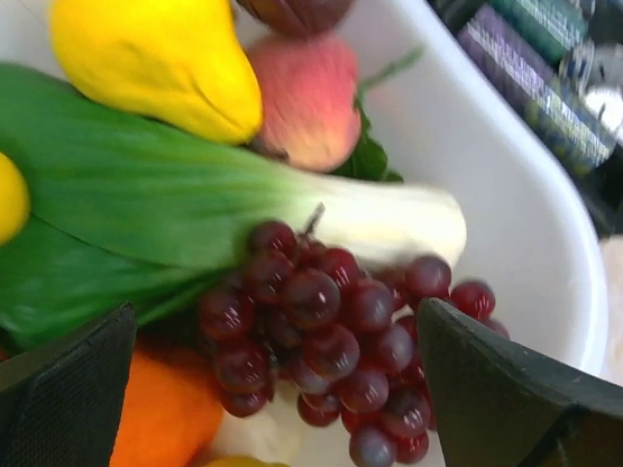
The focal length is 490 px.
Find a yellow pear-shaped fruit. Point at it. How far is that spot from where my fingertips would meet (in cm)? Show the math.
Where the fingertips would meet: pixel (279, 311), depth: about 14.9 cm
Yellow pear-shaped fruit: pixel (147, 48), depth: about 17.2 cm
Ahead = object depth - fingertip depth = 17.2 - 14.9 = 2.3 cm
Right of the fingertips: about -4.7 cm
Down from the fingertips: about -9.0 cm
Straight-line distance = sqrt(ahead^2 + right^2 + down^2) = sqrt(2.3^2 + (-4.7)^2 + (-9.0)^2) = 10.4 cm
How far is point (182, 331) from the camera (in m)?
0.211
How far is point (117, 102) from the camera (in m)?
0.194
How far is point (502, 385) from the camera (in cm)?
9.1
